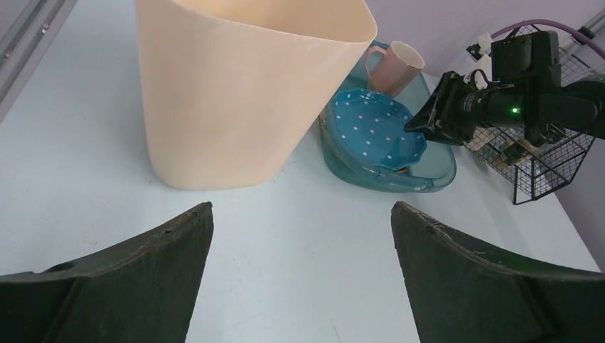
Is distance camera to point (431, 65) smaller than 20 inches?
No.
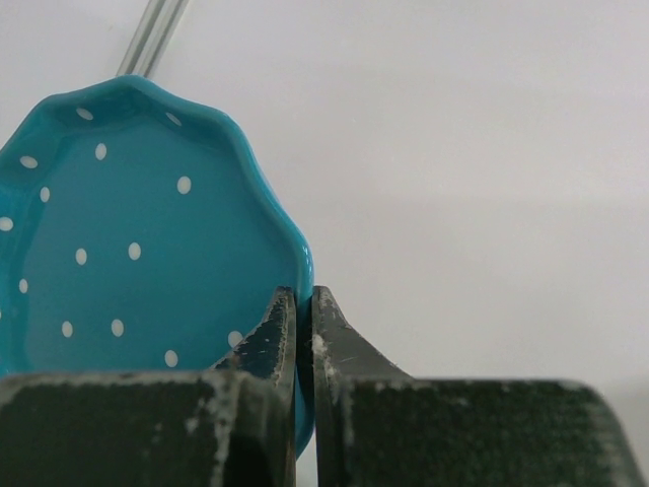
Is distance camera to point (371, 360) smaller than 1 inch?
No.
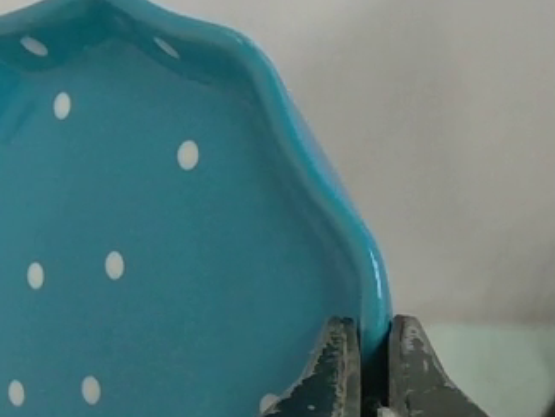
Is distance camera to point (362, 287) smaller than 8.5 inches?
Yes.
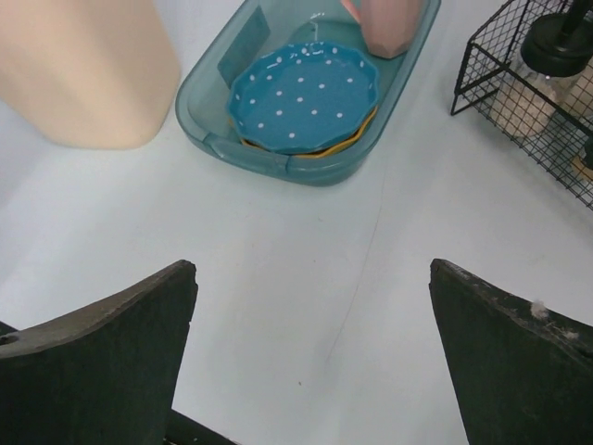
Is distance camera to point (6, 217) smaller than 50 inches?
Yes.
